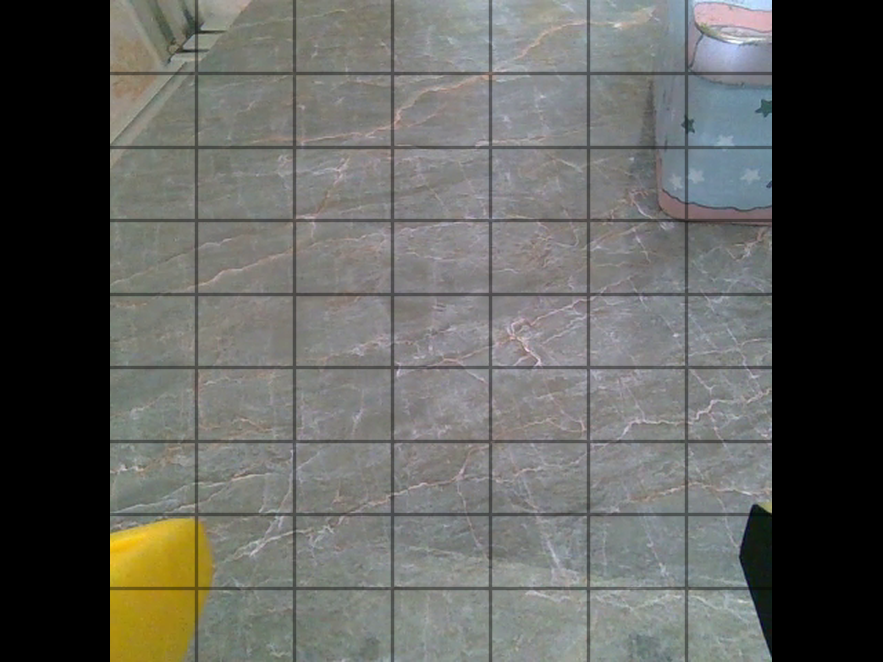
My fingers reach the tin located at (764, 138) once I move 0.101 meters right, 0.051 meters up and 0.132 meters forward.
